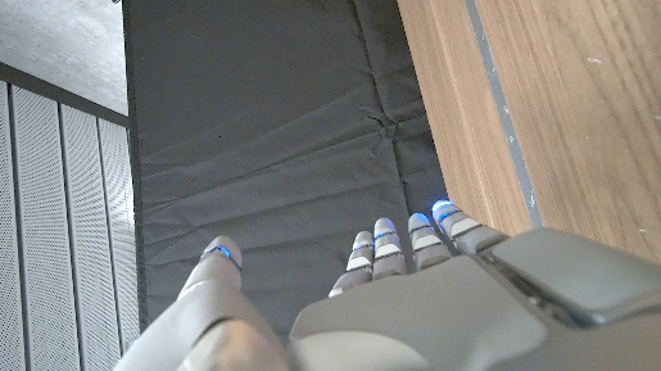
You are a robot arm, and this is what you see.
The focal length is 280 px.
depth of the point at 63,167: 128.3 cm
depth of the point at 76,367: 110.5 cm
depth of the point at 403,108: 63.4 cm
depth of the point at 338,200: 66.9 cm
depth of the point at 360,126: 66.4 cm
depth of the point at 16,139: 112.6 cm
